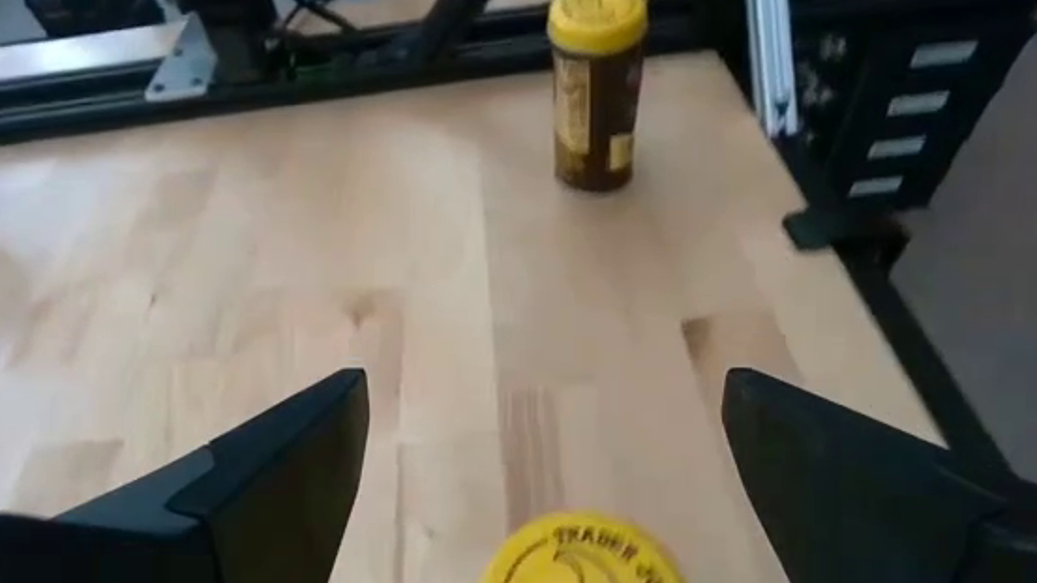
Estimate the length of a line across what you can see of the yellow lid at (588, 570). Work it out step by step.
Physical span ~ 4.2 cm
Opposite edges: (486, 570), (677, 570)
Span in the image = 677 - 486 = 191 px
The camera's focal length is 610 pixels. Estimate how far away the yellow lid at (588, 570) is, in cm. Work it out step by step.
Distance = focal length * physical span / span in the image = 610 * 4.2 / 191 = 13.4 cm
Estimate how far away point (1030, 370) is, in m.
1.133
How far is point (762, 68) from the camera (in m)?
0.396
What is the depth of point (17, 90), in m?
0.519
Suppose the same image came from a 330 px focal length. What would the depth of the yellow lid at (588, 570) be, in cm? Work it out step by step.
Distance = focal length * physical span / span in the image = 330 * 4.2 / 191 = 7.3 cm
